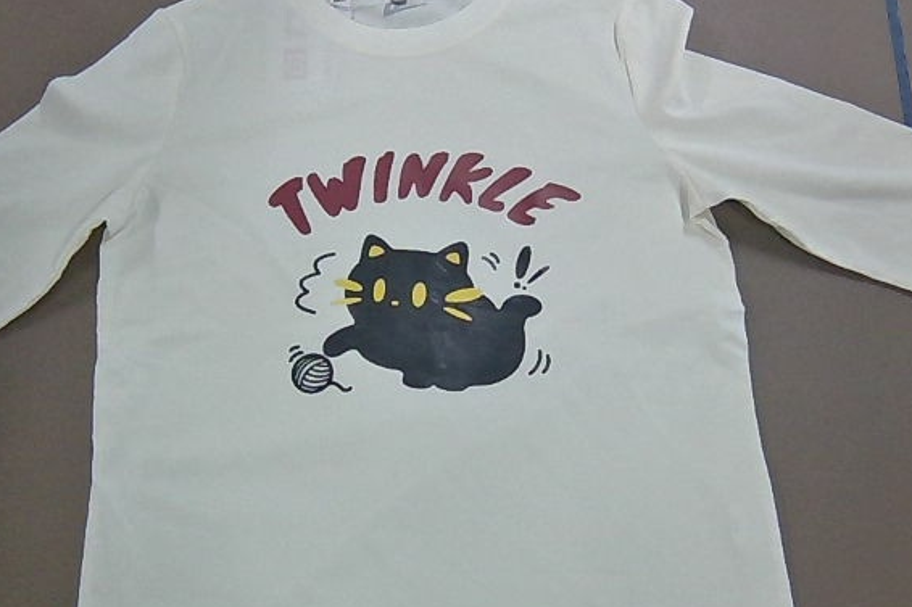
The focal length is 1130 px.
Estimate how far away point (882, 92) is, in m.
0.94
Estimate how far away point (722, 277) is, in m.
0.88
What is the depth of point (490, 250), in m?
0.88
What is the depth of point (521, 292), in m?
0.87
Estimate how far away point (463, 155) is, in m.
0.91
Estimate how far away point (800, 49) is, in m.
0.95
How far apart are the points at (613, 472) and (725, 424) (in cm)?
9.2
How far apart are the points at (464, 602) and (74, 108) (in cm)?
49.5
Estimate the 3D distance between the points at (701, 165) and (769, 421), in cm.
21.2
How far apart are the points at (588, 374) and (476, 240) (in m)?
0.14
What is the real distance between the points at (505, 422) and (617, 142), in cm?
25.3
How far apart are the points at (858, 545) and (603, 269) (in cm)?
27.4
